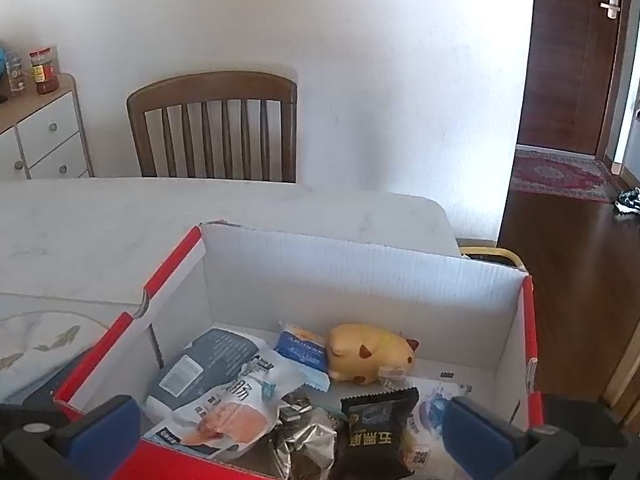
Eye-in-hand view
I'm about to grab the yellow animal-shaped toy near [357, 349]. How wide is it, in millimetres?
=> 46 millimetres
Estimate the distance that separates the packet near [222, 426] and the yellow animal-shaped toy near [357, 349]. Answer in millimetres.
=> 129 millimetres
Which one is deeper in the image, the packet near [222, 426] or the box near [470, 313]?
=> the box
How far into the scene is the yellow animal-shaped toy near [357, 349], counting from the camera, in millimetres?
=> 382 millimetres
